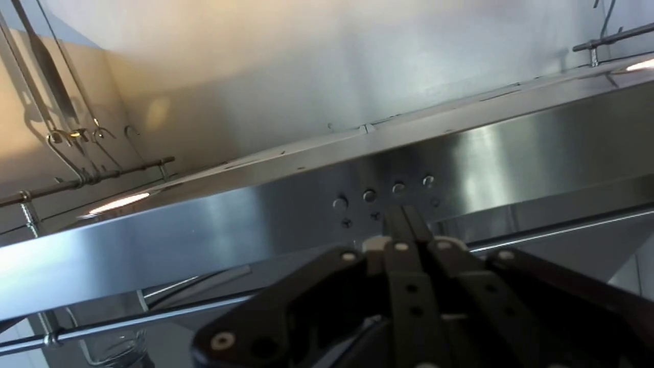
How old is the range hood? Can't tell from the photo
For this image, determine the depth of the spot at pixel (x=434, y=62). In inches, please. Approximately 25.8 inches.
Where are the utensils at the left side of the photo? They are hanging from hooks on a metal rail.
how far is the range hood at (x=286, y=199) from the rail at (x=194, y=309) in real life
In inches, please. Around 4.4 inches, point to point.
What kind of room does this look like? A kitchen
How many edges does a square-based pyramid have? Eight edges
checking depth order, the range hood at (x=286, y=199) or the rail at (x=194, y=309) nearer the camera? Pretty sure it's the range hood.
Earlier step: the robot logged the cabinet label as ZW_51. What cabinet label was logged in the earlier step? The cabinet label was logged as ZW_51.
